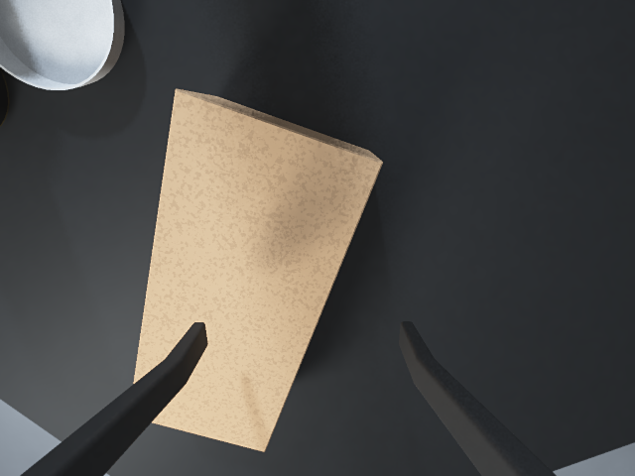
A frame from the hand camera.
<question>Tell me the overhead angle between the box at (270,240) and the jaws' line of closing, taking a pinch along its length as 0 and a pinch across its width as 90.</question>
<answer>about 71°</answer>
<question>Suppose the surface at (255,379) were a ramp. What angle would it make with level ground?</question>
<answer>about 0°</answer>
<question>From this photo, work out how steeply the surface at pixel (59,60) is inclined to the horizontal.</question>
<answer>about 0°</answer>
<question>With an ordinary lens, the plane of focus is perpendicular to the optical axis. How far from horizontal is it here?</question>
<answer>about 22°</answer>
